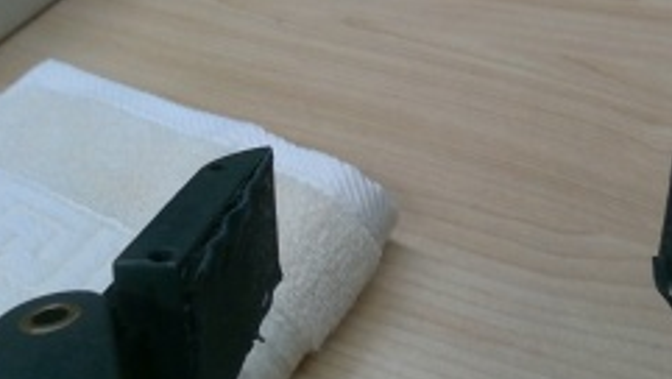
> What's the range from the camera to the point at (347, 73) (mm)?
288 mm
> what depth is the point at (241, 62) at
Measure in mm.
308 mm
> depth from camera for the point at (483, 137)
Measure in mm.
245 mm
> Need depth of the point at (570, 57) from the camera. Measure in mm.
266 mm
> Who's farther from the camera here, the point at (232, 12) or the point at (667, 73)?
the point at (232, 12)
